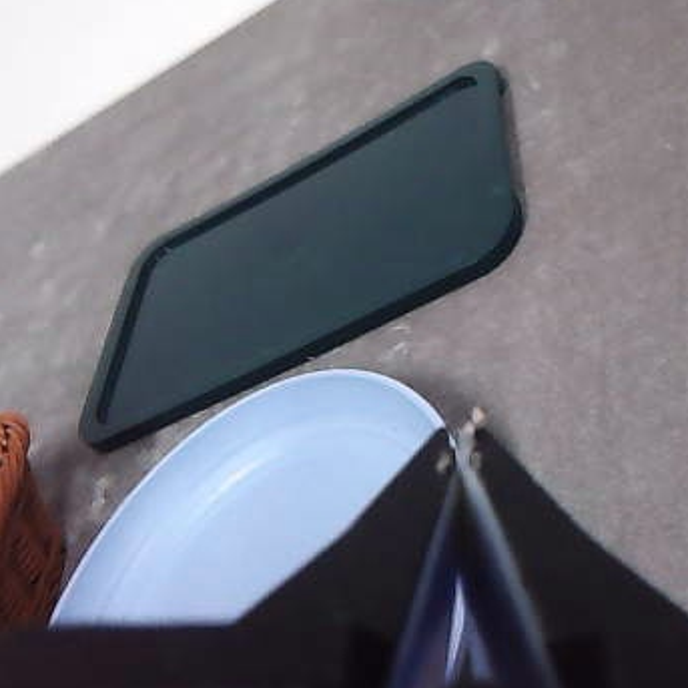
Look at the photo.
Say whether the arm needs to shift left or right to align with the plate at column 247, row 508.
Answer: left
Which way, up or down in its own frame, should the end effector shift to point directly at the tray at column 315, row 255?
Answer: down
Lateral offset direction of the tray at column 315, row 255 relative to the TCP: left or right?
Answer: left
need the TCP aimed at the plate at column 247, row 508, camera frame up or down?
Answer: down
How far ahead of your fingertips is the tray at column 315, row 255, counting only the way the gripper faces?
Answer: 33.8 cm
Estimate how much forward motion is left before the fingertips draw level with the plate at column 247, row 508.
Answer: 21.4 cm
